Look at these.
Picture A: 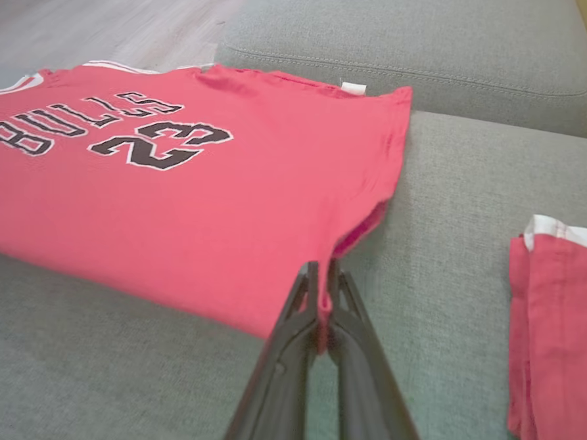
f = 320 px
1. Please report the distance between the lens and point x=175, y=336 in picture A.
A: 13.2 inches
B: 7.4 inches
B
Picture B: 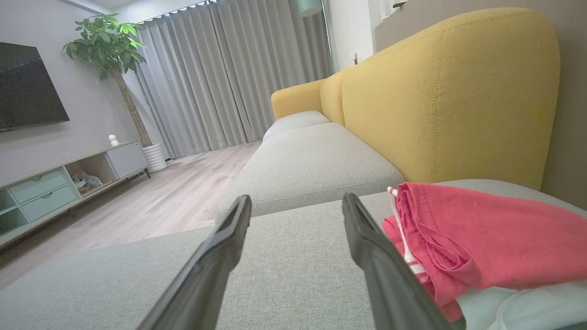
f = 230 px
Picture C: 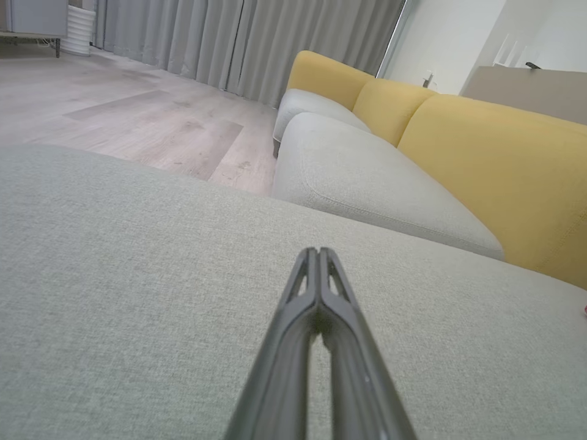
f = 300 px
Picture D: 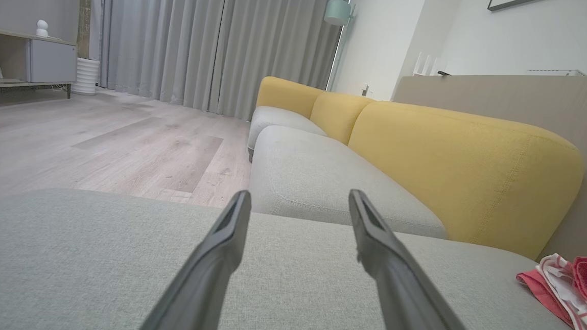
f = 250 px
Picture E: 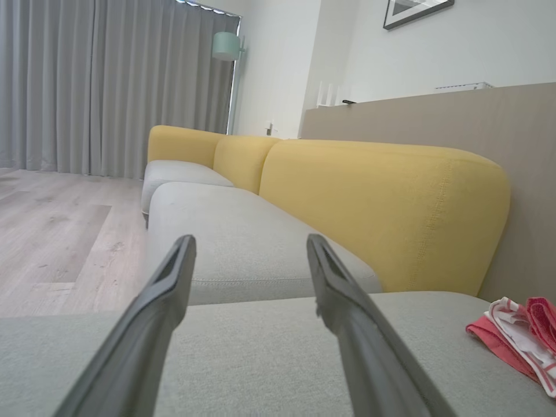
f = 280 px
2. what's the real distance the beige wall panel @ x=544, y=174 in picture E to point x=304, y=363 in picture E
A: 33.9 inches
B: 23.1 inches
A
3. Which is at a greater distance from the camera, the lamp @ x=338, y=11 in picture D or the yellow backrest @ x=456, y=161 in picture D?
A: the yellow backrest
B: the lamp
B
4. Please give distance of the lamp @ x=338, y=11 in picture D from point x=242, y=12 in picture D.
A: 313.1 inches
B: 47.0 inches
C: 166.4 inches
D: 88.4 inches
B
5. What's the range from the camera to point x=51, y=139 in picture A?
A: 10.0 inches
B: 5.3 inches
A
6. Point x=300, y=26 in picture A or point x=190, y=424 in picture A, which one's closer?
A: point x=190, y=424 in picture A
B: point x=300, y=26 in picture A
A
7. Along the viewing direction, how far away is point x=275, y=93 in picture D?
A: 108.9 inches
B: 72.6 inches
A
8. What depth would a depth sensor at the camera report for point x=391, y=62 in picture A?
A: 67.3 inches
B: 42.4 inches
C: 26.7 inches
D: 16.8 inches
D
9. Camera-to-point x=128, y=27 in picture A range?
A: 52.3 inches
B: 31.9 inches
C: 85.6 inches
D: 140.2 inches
A
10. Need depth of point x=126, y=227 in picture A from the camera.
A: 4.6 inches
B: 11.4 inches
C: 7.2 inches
C
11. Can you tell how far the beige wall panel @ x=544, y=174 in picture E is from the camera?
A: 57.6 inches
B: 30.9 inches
B
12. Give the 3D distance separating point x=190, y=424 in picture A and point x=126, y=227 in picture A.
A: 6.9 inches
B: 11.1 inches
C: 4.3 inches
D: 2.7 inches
C
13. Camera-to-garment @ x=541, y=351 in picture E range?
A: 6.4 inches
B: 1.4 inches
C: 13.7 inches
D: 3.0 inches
C
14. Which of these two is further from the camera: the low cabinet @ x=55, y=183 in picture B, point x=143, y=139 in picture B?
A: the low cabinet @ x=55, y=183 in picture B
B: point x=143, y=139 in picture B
B
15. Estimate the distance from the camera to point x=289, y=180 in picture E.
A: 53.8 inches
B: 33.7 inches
A
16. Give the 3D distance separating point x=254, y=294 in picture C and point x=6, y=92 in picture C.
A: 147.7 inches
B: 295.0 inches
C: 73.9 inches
C
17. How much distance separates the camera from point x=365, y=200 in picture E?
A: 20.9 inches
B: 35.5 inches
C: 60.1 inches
B
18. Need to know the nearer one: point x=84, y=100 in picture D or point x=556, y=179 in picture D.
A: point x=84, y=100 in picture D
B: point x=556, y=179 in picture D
B
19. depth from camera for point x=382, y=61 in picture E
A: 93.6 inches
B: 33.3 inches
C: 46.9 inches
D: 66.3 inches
D
